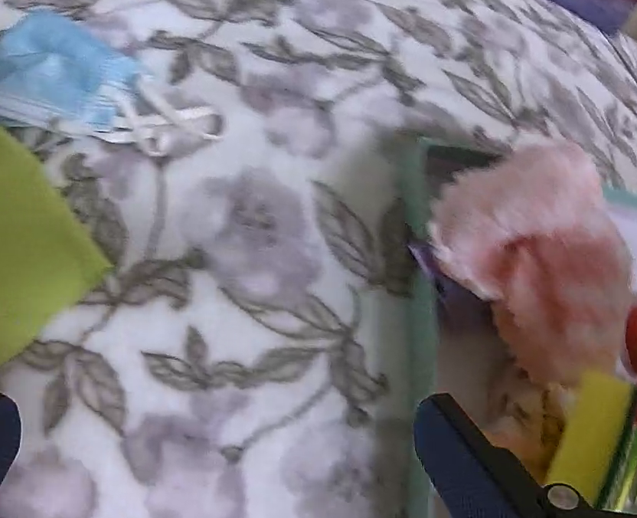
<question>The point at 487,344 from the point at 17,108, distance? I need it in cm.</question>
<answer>About 28.0 cm apart.</answer>
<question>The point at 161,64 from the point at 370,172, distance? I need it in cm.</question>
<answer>About 13.6 cm apart.</answer>
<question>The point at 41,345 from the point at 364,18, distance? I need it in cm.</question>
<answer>About 28.3 cm apart.</answer>
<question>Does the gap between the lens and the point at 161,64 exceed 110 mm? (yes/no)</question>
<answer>yes</answer>
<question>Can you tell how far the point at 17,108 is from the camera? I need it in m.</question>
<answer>Its depth is about 0.198 m.</answer>
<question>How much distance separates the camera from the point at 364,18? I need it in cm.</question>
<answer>29.5 cm, roughly.</answer>
